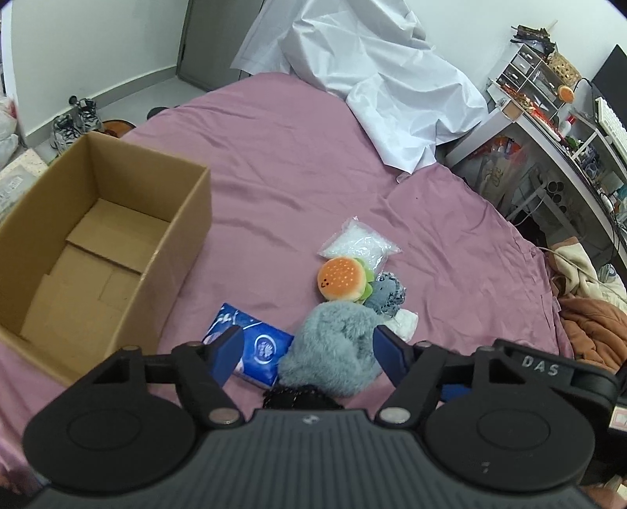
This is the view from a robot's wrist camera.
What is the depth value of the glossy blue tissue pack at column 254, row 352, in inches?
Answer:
It's about 9.1 inches away.
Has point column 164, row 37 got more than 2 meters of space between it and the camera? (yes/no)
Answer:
No.
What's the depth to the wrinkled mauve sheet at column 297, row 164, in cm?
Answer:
Roughly 41.6 centimeters.
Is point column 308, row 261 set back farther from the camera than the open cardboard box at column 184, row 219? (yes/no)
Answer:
Yes.
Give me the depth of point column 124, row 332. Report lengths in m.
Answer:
About 0.140 meters.
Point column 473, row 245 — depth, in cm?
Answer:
Around 45.3 centimeters.
